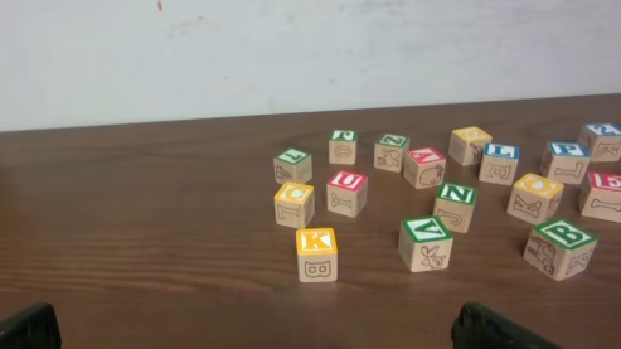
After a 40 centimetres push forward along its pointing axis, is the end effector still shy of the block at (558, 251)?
no
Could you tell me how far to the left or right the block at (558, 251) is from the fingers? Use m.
right: 0.218 metres
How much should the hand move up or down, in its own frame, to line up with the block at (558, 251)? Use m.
down: 0.099 metres
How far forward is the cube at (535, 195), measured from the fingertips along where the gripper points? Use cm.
22.9 centimetres
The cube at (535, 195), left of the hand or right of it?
right
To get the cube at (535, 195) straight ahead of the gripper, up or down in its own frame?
down
